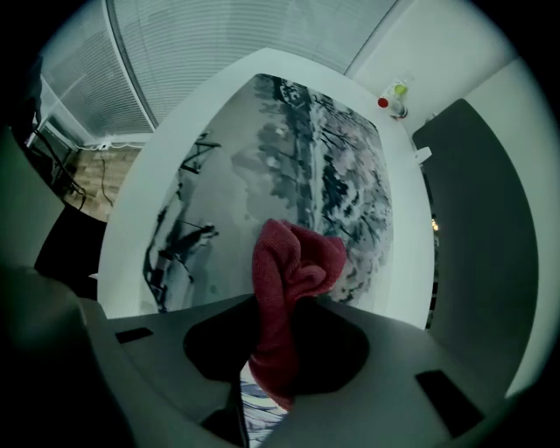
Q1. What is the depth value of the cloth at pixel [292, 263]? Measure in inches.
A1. Around 3.7 in

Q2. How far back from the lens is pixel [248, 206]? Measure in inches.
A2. Around 5.0 in

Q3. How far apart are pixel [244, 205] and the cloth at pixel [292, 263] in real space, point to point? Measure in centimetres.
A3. Around 7.2 cm

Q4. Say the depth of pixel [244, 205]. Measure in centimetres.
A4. Around 12.6 cm

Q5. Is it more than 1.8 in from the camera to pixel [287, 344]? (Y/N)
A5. Y

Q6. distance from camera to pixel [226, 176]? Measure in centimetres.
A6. Around 12.7 cm

